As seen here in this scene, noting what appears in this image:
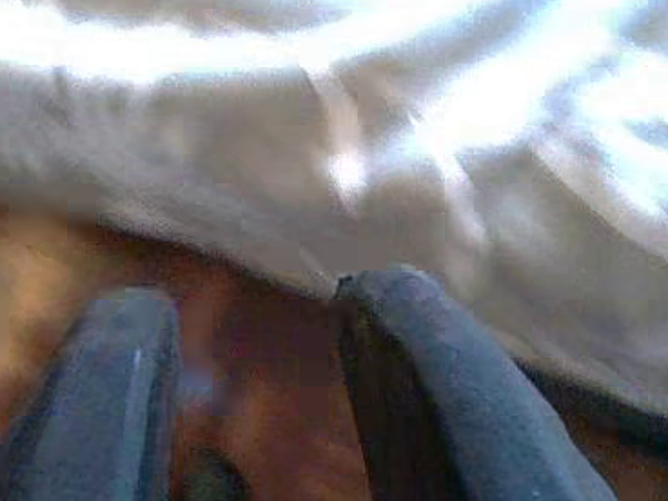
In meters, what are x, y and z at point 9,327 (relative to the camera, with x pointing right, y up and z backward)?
(-0.303, -0.072, -0.644)

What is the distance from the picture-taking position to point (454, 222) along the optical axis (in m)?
0.300

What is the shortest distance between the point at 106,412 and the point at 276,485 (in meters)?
0.634

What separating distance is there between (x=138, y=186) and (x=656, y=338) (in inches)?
9.33

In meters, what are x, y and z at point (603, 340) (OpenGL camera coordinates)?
(0.118, -0.040, -0.341)

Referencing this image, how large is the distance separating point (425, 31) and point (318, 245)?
0.110 m

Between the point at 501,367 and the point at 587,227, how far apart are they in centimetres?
23.7

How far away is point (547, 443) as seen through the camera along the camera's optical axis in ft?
0.212

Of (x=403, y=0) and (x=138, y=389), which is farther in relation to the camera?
(x=403, y=0)

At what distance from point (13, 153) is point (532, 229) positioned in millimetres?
243

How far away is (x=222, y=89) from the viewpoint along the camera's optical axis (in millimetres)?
271

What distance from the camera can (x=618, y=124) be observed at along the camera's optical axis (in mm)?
279

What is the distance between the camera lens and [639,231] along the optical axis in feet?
0.965

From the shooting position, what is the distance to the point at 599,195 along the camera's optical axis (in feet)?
0.942

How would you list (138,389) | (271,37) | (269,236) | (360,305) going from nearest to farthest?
(138,389)
(360,305)
(271,37)
(269,236)

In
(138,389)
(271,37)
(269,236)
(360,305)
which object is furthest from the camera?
(269,236)

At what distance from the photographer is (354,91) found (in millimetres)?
270

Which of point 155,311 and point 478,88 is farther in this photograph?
point 478,88

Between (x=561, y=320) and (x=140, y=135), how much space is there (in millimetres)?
201

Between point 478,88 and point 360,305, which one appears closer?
point 360,305

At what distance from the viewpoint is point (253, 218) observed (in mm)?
326

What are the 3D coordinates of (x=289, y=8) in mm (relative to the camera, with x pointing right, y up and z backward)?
(-17, 86, -260)

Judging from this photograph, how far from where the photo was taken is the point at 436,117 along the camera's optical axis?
0.276 metres
